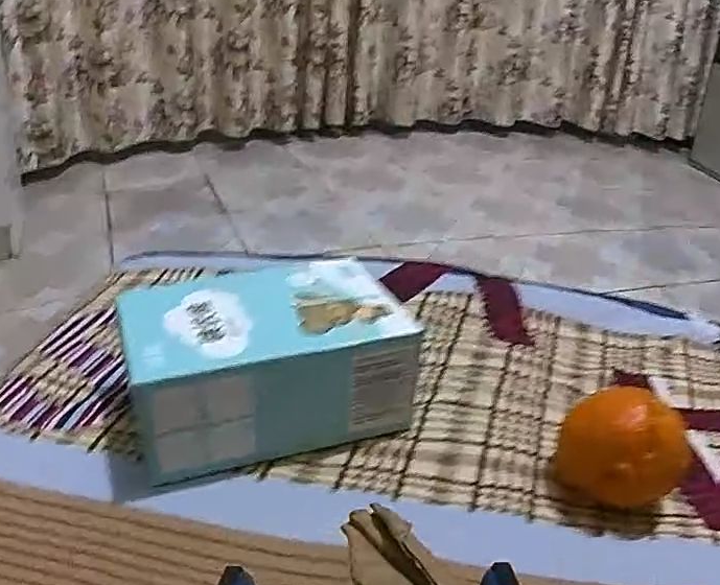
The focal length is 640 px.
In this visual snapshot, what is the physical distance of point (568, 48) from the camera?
2445 millimetres

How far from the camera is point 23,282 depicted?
4.389 ft

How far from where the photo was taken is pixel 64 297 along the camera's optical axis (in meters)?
1.29

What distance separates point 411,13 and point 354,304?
219.0 cm

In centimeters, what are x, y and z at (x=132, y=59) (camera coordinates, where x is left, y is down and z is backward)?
(71.9, -78.2, -190.9)

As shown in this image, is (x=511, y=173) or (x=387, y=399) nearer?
(x=387, y=399)

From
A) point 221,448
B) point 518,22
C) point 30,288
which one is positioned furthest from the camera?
point 518,22

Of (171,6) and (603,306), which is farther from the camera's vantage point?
(171,6)

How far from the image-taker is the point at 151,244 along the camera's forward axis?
4.912 ft

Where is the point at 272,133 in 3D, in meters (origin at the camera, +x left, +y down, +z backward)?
(0.314, -0.589, -2.302)

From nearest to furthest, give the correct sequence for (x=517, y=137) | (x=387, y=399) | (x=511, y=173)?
(x=387, y=399) → (x=511, y=173) → (x=517, y=137)

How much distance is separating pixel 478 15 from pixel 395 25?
1.099 ft

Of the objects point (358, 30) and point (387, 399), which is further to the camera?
point (358, 30)

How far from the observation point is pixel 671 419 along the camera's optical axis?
21.7 cm

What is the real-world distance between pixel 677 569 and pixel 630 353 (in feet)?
0.47

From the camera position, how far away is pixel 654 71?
2.55m

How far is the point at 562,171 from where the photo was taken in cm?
220.0

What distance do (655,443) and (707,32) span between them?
117.60 inches

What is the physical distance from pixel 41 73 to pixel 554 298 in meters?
1.92

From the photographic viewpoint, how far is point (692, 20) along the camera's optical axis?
2451 millimetres

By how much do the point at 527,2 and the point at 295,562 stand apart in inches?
99.45

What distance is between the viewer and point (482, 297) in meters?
0.34

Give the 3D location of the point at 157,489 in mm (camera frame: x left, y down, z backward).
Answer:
(75, 70, -220)
